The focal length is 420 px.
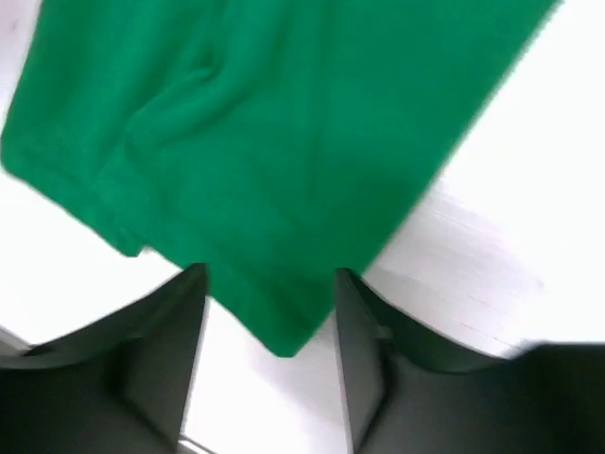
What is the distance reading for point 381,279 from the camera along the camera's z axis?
0.655ft

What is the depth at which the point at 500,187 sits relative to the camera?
0.568 ft

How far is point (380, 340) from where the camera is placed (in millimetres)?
83

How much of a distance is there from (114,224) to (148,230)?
0.021 metres

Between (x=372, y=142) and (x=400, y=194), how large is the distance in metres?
0.026

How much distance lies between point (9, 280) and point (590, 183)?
0.333 metres

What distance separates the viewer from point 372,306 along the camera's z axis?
10.4 centimetres

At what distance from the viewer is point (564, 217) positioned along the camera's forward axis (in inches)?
6.69

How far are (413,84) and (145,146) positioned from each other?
0.131 metres

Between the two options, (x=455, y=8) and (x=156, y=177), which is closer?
(x=455, y=8)

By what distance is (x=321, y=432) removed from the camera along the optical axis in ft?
0.778

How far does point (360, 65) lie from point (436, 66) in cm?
3.0

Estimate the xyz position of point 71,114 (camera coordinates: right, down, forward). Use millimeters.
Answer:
(-124, -60, 221)

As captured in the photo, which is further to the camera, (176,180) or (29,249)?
(29,249)

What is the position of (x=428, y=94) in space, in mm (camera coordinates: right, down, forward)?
(50, -53, 171)

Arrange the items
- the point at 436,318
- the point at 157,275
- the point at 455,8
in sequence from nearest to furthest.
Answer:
the point at 455,8
the point at 436,318
the point at 157,275

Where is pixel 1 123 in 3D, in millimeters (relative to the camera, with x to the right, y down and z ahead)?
(-175, -60, 238)

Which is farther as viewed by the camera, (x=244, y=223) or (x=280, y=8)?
(x=244, y=223)

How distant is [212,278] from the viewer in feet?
0.742

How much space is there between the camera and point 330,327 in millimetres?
215

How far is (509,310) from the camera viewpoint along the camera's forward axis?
0.613ft

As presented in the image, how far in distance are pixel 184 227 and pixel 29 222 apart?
11.3cm

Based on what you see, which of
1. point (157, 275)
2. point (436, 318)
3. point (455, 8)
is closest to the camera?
point (455, 8)
